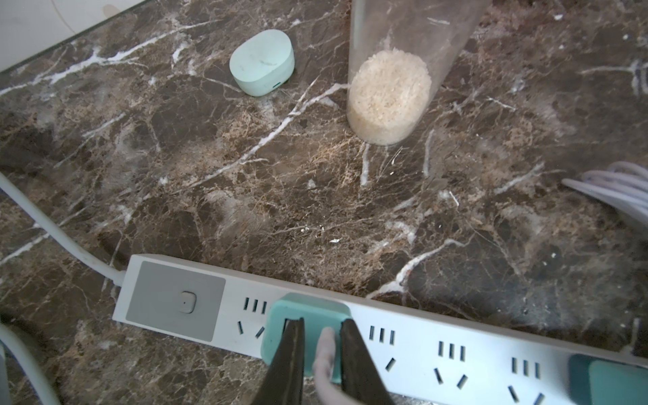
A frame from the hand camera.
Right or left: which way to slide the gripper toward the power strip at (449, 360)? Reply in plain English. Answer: To bring the tool in line with the power strip at (449, 360), nudge it right.
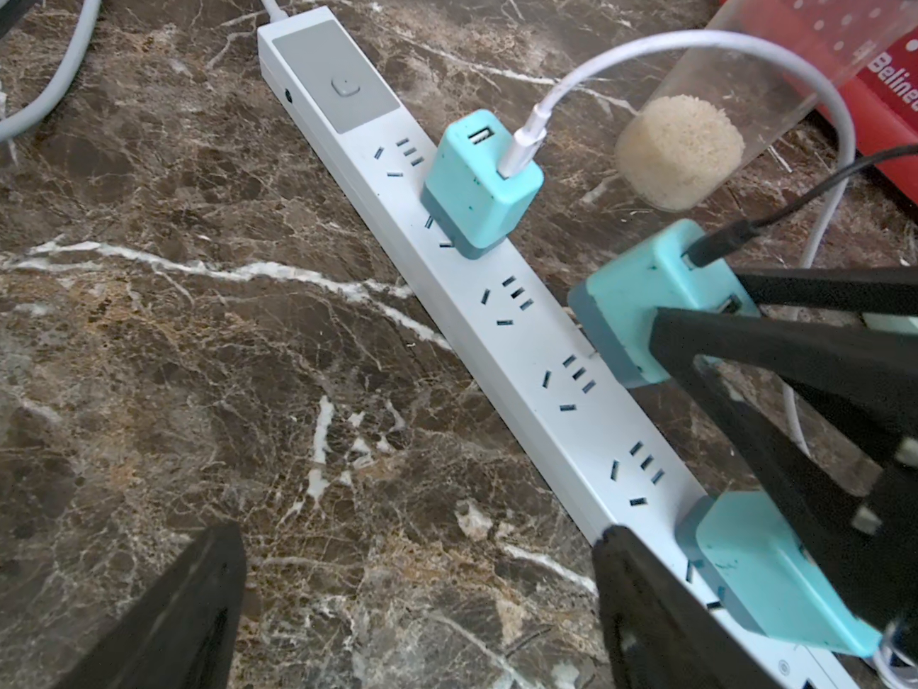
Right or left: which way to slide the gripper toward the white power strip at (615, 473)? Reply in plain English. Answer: To bring the tool in line with the white power strip at (615, 473), nudge it right.
